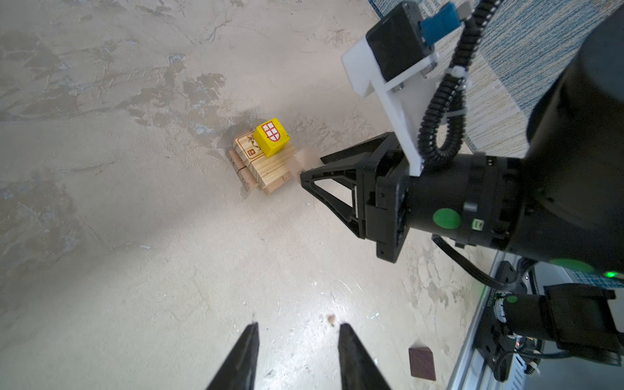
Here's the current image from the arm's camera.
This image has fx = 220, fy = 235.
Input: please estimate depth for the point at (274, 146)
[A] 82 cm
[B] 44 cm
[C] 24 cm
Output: C
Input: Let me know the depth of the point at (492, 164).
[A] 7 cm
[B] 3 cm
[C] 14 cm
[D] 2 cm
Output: C
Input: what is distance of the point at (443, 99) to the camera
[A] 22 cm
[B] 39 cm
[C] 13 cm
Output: C
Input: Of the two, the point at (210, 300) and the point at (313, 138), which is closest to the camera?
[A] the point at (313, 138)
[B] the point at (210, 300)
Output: B
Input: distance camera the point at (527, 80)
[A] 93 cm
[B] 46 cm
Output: B
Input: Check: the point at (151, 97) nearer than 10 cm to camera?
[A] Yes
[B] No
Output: B
